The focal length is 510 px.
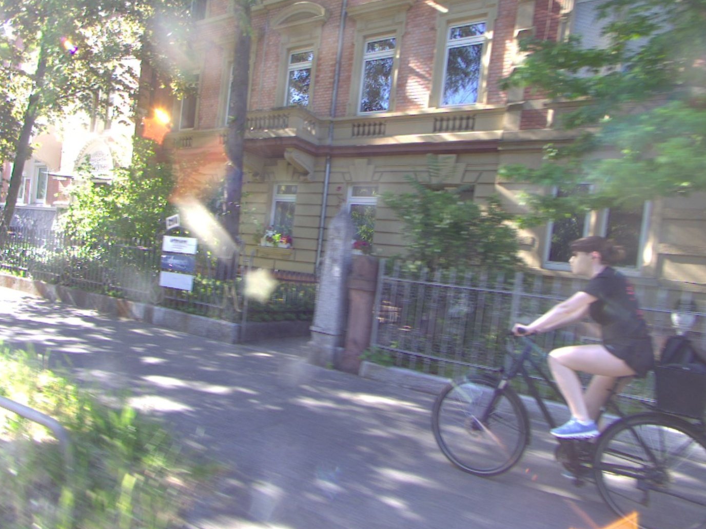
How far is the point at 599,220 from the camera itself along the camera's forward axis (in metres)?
10.4

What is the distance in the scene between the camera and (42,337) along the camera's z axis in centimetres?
655

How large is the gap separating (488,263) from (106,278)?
7.59m

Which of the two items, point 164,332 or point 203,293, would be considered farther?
point 203,293

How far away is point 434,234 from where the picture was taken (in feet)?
20.6

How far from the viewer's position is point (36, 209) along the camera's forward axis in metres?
22.0

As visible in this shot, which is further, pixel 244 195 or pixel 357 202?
pixel 357 202

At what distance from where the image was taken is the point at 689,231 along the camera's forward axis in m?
9.67

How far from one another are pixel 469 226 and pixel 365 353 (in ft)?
6.61

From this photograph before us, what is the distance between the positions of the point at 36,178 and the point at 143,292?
1812 cm

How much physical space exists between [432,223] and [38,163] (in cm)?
2272

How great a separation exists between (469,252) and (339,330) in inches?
77.7

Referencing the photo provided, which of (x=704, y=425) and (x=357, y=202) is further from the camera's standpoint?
(x=357, y=202)

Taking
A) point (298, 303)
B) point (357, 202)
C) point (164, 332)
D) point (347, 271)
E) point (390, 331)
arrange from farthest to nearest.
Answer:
point (357, 202), point (298, 303), point (164, 332), point (347, 271), point (390, 331)

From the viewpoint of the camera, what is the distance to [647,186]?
16.5ft

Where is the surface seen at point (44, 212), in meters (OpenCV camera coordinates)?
(-13.70, -2.21, 21.75)

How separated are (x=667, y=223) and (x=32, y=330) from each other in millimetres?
10918

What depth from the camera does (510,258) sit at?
583 centimetres

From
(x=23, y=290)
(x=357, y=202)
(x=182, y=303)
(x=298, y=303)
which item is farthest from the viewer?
(x=357, y=202)

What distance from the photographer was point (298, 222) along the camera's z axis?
14.2 meters

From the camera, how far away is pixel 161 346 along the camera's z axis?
672 centimetres

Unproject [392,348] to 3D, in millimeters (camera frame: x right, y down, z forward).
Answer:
(550, 1139, 7145)

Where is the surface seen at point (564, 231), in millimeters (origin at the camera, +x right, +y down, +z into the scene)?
(6397, -937, 15945)
